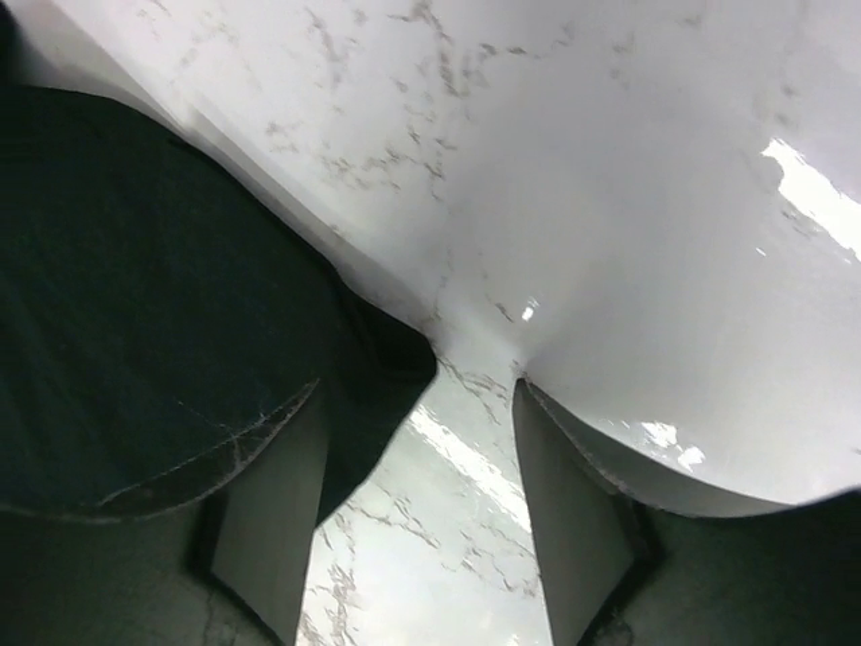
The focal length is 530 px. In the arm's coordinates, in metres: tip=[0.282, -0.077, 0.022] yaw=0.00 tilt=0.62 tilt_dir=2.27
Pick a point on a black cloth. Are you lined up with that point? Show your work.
Black cloth: at (171, 319)
Spot straight below the gripper: (441, 375)
Error right in the image ≈ -0.108 m
Error up in the image ≈ 0.003 m
Image right, in the arm's axes = (cos(yaw), sin(yaw)) = (cos(0.00), sin(0.00)) = (1.000, 0.000)
Image up, in the arm's axes = (-sin(yaw), cos(yaw)) = (0.000, 1.000)
Move = error right × image right + error up × image up = -0.108 × (1.000, 0.000) + 0.003 × (0.000, 1.000) = (-0.108, 0.003) m
Goal = tip + move = (0.282, -0.077) + (-0.108, 0.003) = (0.174, -0.074) m
Distance to move = √((-0.108)² + 0.003²) = 0.108 m
Lined up (within 0.02 m)? 0.108 ≥ 0.02, so no
